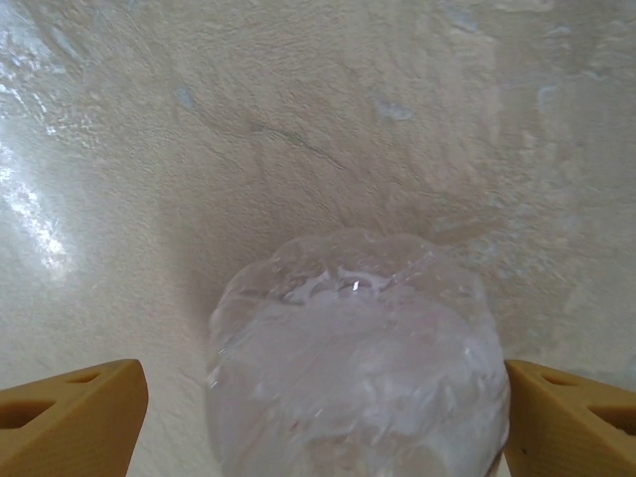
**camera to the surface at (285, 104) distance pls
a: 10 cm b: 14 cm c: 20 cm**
a

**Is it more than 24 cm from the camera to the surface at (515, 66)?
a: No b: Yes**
a

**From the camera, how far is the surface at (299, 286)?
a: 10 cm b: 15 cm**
a

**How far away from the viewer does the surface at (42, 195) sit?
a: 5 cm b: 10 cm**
b

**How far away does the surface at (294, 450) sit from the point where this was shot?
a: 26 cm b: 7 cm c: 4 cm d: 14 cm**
b

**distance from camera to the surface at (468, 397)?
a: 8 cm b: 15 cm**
a

